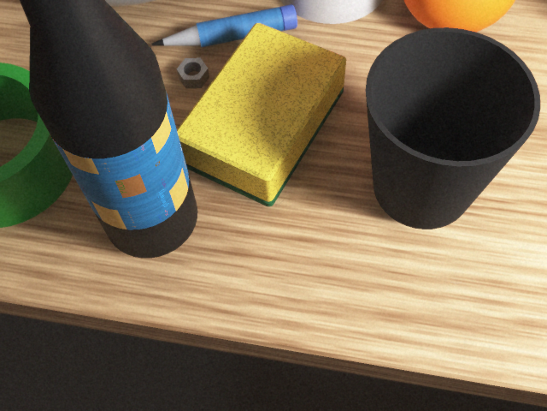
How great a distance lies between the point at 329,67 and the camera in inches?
17.38

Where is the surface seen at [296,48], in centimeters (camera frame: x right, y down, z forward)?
(1.5, -10.4, 45.0)

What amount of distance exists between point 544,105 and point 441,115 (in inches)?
3.64

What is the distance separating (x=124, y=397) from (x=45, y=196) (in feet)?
3.099

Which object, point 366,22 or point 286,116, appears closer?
point 286,116

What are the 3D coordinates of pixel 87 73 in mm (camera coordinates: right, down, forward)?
(-77, -55, 281)

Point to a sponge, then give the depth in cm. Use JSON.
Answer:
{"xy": [261, 113], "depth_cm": 42.6}

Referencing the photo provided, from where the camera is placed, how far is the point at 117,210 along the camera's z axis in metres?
0.365

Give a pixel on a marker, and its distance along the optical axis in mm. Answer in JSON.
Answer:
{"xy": [232, 27], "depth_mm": 487}

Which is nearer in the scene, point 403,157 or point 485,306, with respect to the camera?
point 403,157

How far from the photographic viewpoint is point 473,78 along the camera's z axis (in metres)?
0.392

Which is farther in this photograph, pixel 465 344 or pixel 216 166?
pixel 216 166

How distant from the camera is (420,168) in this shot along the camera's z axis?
345 millimetres

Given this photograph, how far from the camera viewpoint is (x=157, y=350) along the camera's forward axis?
133.0 centimetres

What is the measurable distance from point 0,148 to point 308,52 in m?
0.219

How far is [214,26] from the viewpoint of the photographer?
48.6 centimetres

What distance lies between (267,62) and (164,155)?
13.2 cm

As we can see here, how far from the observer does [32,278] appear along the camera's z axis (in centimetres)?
41.6

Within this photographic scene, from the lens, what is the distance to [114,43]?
0.282 m
